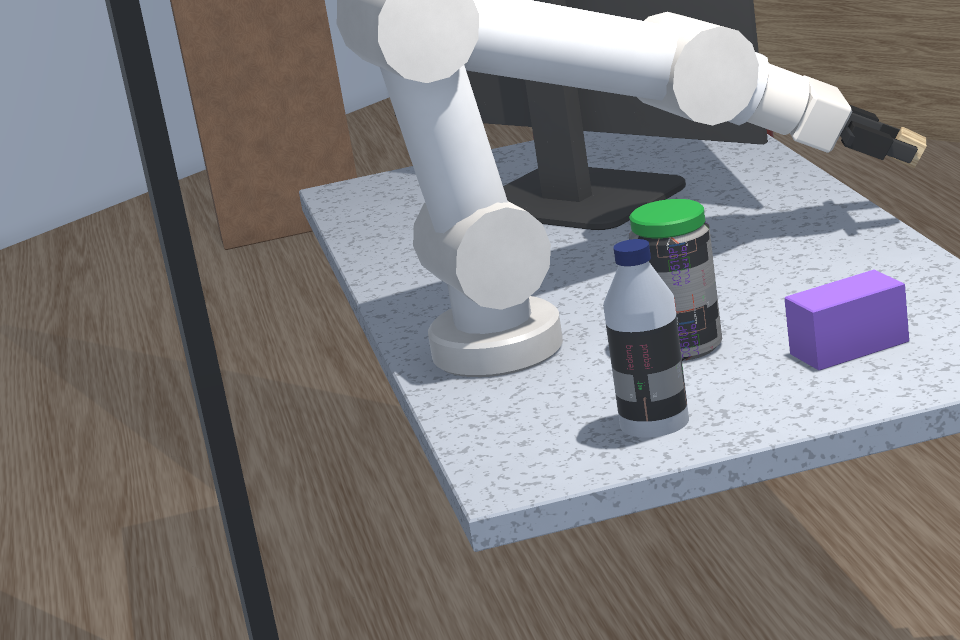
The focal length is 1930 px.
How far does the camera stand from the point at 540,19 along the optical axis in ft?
5.872

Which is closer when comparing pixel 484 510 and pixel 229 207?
pixel 484 510

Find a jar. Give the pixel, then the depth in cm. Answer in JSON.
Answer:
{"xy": [683, 268], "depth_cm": 174.9}

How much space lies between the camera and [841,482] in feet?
10.440

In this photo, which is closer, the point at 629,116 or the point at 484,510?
the point at 484,510

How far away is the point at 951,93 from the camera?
4.712 meters

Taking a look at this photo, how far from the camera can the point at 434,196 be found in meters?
1.786

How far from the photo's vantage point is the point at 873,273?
1.759 meters

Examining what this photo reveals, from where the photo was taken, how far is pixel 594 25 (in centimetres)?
183.0

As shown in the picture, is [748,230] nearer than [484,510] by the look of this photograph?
No

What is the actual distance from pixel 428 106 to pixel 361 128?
13.216ft

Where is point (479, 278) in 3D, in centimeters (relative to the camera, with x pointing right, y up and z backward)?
(0.0, 3.8, -178.7)

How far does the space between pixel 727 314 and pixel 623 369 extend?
0.909 feet

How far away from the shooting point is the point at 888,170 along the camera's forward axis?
463.3cm

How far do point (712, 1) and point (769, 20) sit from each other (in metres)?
3.055

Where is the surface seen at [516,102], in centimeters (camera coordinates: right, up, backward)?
(4.3, 25.7, -228.1)

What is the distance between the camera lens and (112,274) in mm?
4803

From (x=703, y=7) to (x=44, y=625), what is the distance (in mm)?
1665
